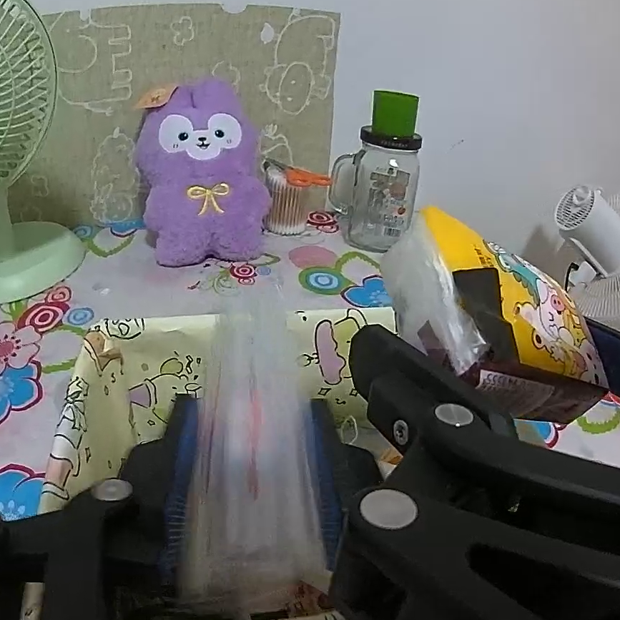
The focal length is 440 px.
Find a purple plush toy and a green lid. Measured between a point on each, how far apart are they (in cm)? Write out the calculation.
Purple plush toy: pixel (197, 151), depth ≈ 44.2 cm
Green lid: pixel (395, 109), depth ≈ 42.6 cm
Offset in the image plane ≈ 21.7 cm
Depth offset = 44.2 − 42.6 = 1.6 cm
Total distance = √(offset in the image plane² + depth offset²) = √(21.7² + 1.6²) = 21.8 cm
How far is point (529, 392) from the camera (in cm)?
8.8
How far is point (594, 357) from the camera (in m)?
0.10
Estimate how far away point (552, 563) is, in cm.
3.9
